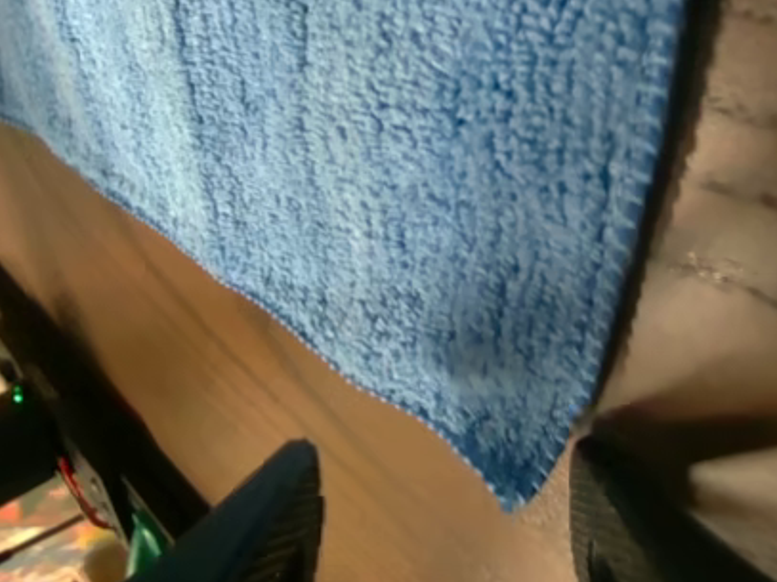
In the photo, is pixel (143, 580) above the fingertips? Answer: no
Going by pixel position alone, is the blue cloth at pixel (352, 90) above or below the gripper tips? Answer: above
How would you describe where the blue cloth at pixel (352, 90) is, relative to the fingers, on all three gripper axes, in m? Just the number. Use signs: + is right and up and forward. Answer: [-0.013, 0.055, 0.023]
